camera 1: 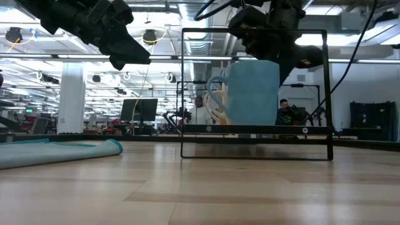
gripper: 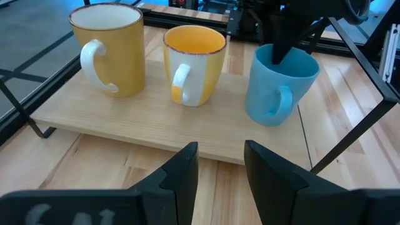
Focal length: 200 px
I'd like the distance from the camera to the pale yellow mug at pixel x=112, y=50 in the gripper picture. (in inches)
10.3 inches

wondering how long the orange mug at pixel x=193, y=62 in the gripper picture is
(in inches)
4.8 inches

